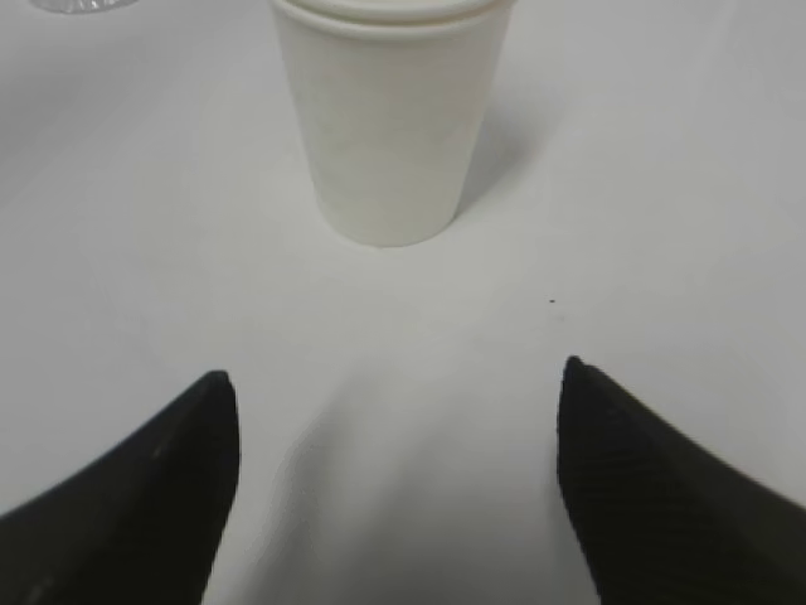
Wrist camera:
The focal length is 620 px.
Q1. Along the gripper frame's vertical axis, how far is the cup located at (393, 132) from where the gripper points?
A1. Up by 40 mm.

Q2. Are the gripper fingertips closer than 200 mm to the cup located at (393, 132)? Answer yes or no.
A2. Yes.

